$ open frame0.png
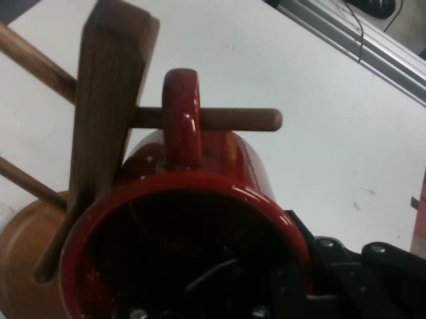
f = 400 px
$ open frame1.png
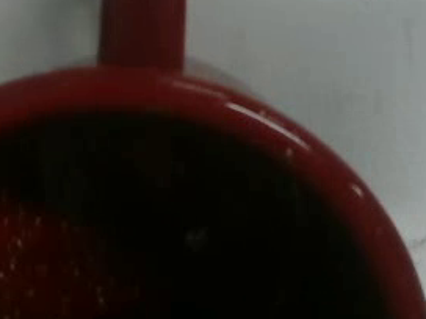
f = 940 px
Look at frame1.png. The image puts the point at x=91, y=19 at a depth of 20.9 centimetres.
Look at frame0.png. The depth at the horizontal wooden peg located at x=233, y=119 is 16.2 centimetres.
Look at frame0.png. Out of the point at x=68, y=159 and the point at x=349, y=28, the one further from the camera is the point at x=349, y=28.
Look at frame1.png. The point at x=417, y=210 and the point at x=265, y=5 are 5.9 centimetres apart.
